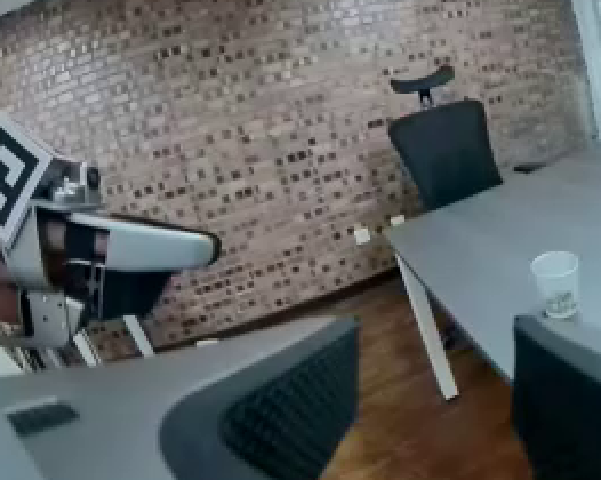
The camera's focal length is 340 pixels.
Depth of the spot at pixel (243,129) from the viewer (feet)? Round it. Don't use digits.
Seven feet.
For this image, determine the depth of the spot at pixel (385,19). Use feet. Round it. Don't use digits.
Six feet.
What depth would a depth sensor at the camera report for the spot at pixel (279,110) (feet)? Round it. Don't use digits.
Seven feet.
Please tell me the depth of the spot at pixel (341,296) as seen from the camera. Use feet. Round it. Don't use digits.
Eight feet.
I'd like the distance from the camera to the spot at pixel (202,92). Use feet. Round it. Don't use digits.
Six feet.
